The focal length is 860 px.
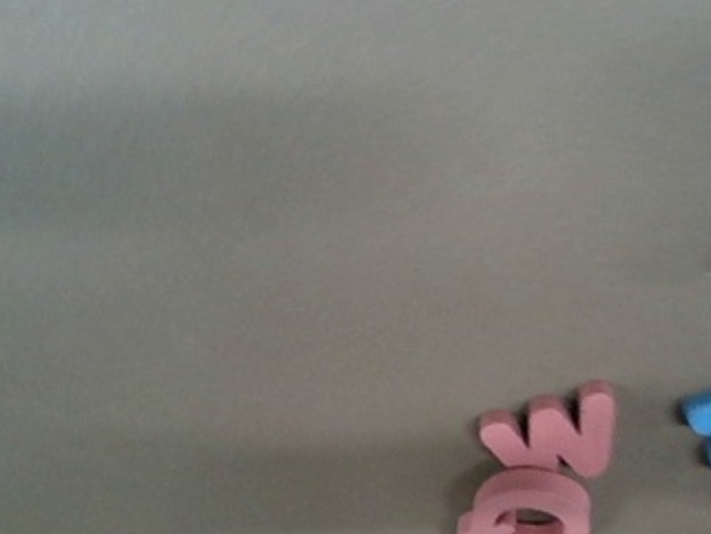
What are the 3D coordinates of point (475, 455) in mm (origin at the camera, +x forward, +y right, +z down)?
(234, 33, 52)

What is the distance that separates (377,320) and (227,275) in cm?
4.1

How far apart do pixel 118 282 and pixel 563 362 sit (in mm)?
119

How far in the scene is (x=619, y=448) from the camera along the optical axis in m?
0.228

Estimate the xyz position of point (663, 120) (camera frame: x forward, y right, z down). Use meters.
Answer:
(0.199, 0.072, -0.034)

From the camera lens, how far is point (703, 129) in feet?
0.651

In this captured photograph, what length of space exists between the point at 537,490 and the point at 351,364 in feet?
0.195

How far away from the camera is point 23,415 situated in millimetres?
249

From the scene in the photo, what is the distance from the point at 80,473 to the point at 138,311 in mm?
57

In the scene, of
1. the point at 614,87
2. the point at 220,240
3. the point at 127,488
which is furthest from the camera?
the point at 127,488

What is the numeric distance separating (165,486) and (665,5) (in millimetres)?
184

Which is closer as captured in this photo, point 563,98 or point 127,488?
point 563,98

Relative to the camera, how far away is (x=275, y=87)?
0.688 feet

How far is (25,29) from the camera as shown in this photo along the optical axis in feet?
0.701

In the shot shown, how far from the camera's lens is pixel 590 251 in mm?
212

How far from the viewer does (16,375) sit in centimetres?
24.5

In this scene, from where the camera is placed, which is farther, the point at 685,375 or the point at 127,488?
the point at 127,488

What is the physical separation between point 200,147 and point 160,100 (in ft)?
0.046

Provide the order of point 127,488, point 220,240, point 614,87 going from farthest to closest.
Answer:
point 127,488 → point 220,240 → point 614,87

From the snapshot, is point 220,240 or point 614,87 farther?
point 220,240

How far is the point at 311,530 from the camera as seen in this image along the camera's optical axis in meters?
0.249

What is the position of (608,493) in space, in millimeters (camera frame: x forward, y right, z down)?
(233, 71, 63)

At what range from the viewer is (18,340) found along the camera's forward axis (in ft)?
0.791
